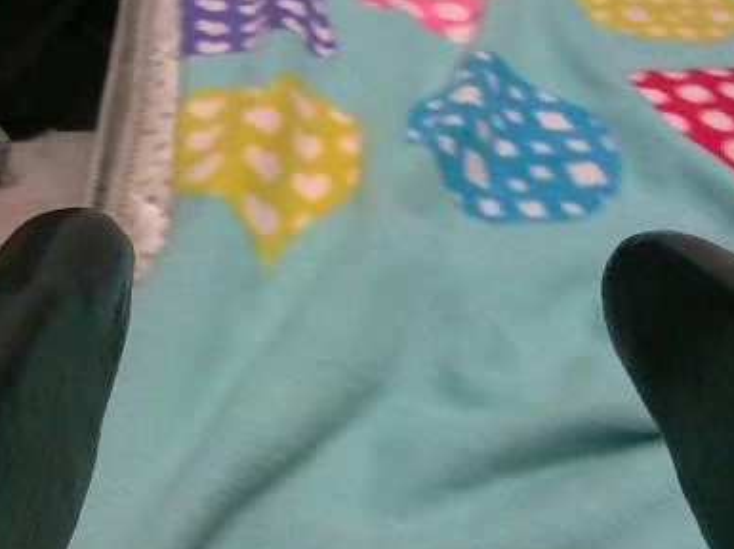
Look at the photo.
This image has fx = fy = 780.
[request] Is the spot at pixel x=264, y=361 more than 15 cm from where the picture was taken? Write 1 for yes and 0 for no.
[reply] 1
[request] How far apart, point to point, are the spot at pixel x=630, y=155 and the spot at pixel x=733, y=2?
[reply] 25.0 cm
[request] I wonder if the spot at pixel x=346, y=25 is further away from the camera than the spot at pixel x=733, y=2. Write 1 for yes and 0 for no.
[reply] 0
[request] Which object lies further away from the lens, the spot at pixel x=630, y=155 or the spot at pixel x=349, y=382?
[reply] the spot at pixel x=630, y=155
